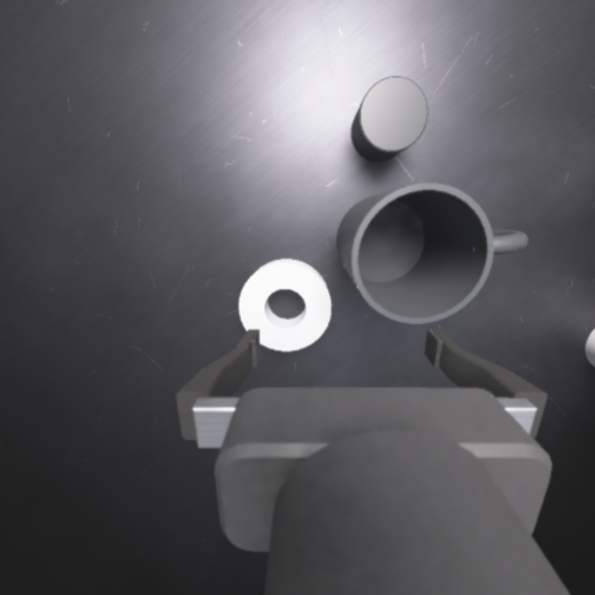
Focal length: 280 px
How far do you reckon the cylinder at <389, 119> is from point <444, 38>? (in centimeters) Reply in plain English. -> The direct distance between the cylinder at <389, 119> and point <444, 38> works out to 8.3 cm.
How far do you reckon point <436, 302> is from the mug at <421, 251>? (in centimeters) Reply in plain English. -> The direct distance between point <436, 302> and the mug at <421, 251> works out to 6.9 cm.
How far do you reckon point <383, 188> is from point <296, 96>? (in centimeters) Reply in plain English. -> The direct distance between point <383, 188> and point <296, 96> works out to 9.0 cm.
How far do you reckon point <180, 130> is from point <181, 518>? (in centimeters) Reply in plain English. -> The direct distance between point <180, 130> and point <181, 518> works out to 35.6 cm.
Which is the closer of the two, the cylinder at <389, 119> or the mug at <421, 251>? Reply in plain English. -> Between the cylinder at <389, 119> and the mug at <421, 251>, the one more in the foreground is the cylinder.
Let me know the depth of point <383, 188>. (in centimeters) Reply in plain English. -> The estimated depth of point <383, 188> from the camera is 20.1 cm.
